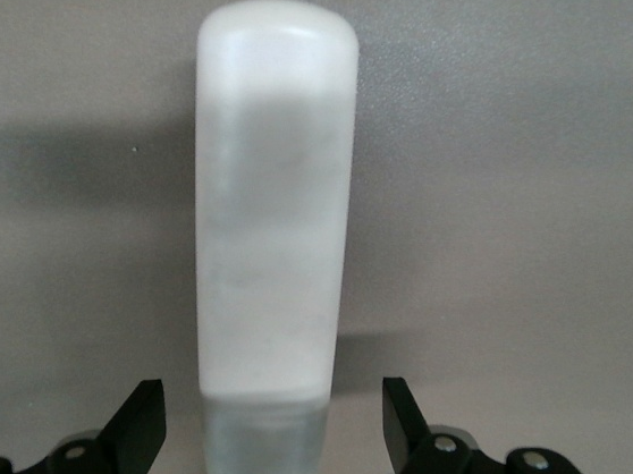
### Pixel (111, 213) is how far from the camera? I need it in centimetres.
I'd estimate 15.5 cm.

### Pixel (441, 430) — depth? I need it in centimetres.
That's 12.1 cm.

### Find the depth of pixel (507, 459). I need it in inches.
4.1 in, roughly.

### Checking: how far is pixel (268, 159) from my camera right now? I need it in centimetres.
It's about 10.5 cm away.

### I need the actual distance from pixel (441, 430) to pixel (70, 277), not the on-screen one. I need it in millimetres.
Approximately 137 mm.

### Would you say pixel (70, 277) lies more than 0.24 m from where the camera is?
No.

